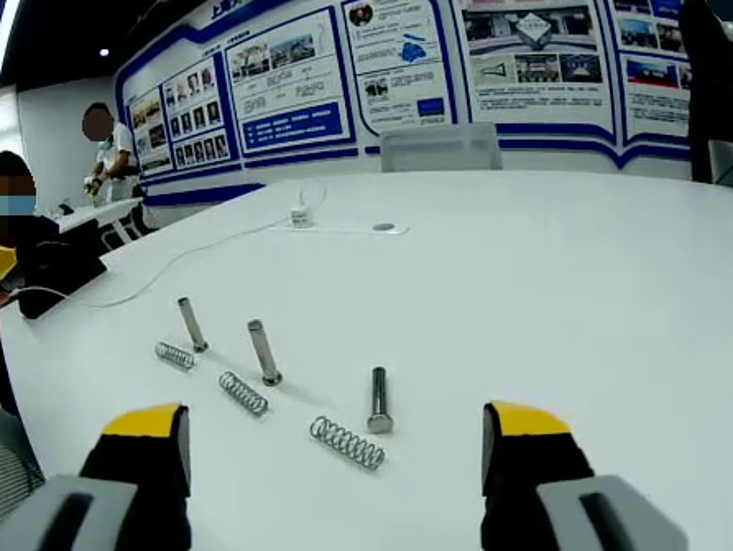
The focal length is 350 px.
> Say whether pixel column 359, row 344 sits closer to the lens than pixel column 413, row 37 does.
Yes
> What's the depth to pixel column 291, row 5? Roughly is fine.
2.0 m
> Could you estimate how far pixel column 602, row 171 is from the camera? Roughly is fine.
1.7 m
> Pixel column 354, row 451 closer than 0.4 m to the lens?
Yes
